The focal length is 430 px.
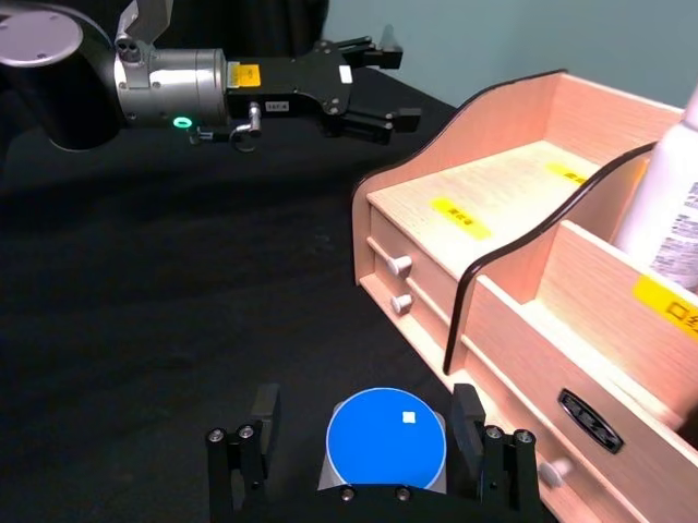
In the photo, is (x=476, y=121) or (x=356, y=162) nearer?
(x=476, y=121)

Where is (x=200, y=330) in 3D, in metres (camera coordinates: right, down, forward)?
(-0.109, 0.051, 0.320)

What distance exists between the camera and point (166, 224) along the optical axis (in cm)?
42.7

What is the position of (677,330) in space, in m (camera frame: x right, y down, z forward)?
(0.149, 0.031, 0.191)

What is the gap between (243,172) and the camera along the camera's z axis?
1.649 ft

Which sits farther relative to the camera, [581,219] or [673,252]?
[581,219]

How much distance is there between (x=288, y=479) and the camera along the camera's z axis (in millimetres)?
236

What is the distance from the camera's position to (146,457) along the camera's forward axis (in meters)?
0.248

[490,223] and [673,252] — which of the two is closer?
[673,252]

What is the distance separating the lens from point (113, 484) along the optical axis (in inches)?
9.33

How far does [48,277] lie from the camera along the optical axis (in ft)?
1.216

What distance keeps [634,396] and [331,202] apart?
1.027 feet

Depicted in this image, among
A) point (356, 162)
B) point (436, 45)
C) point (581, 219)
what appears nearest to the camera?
point (581, 219)

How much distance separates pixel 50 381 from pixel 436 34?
63.7cm

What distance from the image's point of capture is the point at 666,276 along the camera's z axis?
0.202 metres

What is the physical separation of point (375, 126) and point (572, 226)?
15.8 centimetres

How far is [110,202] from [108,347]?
0.700ft

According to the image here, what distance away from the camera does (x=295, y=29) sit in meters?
0.886

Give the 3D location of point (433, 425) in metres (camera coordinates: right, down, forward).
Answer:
(0.040, 0.075, 0.196)

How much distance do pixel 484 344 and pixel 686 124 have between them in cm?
13.5

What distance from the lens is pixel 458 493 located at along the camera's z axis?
0.233 m

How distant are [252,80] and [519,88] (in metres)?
0.199

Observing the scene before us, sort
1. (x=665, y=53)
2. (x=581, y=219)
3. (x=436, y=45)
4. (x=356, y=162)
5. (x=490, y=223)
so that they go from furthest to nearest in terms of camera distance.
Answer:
(x=436, y=45) → (x=356, y=162) → (x=665, y=53) → (x=490, y=223) → (x=581, y=219)
